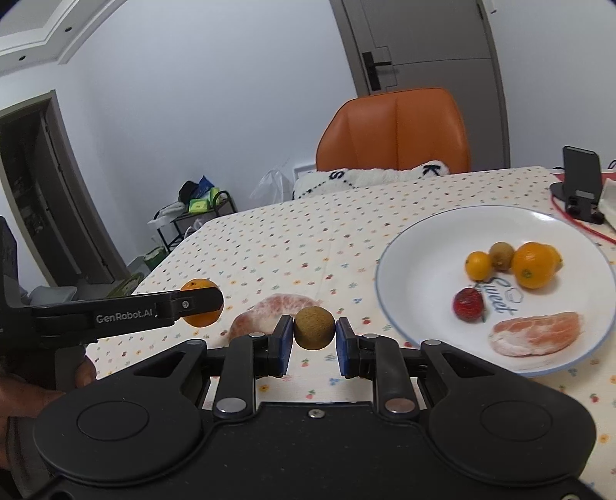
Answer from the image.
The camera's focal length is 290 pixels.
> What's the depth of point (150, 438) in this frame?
It's roughly 4 centimeters from the lens.
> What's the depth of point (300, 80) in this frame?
It's roughly 146 centimeters from the lens.
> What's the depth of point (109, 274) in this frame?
It's roughly 236 centimeters from the lens.
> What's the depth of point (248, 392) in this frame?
It's roughly 6 centimeters from the lens.
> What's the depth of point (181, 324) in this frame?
It's roughly 30 centimeters from the lens.
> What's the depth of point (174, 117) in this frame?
It's roughly 169 centimeters from the lens.
